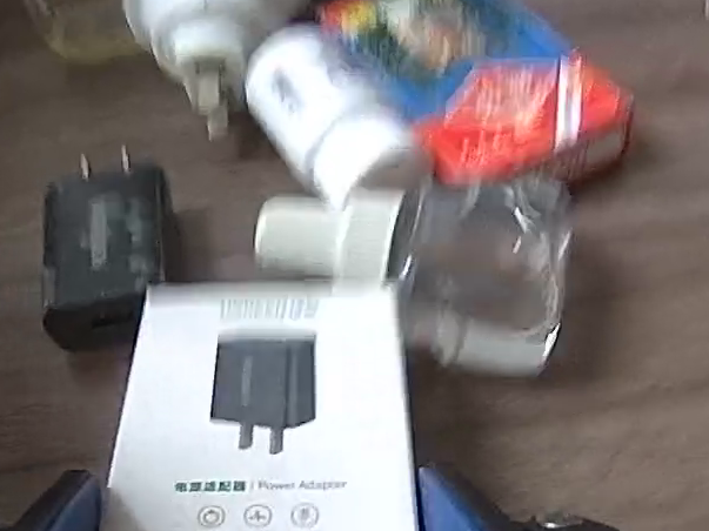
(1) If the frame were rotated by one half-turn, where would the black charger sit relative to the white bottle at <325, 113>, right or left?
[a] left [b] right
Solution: b
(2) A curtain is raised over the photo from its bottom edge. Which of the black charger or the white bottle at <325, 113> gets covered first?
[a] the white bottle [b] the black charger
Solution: b
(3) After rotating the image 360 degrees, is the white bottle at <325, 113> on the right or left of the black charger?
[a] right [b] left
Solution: a
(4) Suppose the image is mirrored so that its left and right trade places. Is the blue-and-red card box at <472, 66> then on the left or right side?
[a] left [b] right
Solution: a
